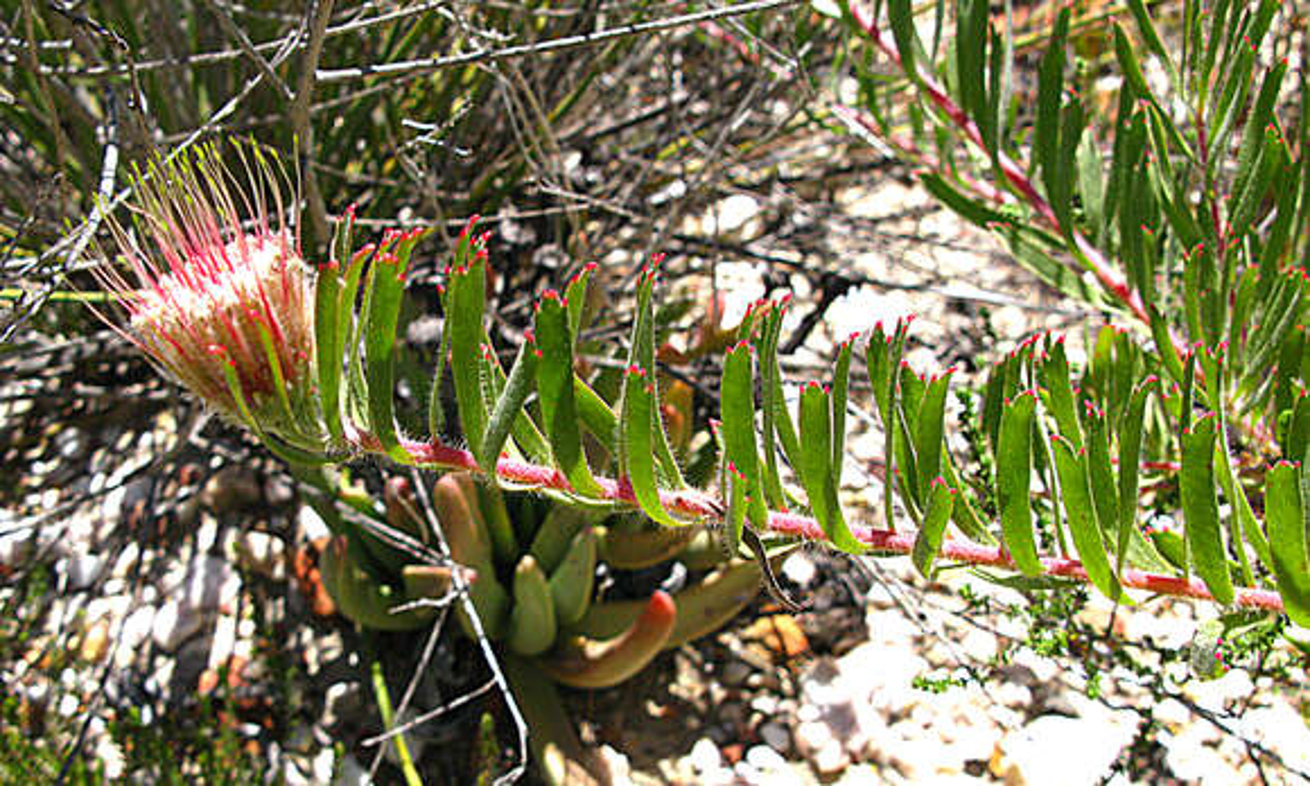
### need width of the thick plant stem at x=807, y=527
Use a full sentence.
The physical width of the thick plant stem at x=807, y=527 comes out to 4mm.

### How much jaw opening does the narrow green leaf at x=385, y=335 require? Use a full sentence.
Side to side, the width of the narrow green leaf at x=385, y=335 is about 8mm.

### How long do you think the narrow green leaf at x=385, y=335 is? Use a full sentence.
Tip to tip, the narrow green leaf at x=385, y=335 measures about 57mm.

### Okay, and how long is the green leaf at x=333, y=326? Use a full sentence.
Based on the photo, the length of the green leaf at x=333, y=326 is estimated at 58mm.

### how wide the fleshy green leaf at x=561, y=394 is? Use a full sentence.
The width across the fleshy green leaf at x=561, y=394 works out to 9mm.

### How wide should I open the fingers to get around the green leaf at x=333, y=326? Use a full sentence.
The physical width of the green leaf at x=333, y=326 comes out to 9mm.

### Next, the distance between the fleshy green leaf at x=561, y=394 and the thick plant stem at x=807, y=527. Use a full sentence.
In the real scene, the fleshy green leaf at x=561, y=394 and the thick plant stem at x=807, y=527 are separated by 84mm, point to point.

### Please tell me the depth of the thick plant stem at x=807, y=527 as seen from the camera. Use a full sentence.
The distance between the lens and the thick plant stem at x=807, y=527 is 412mm.

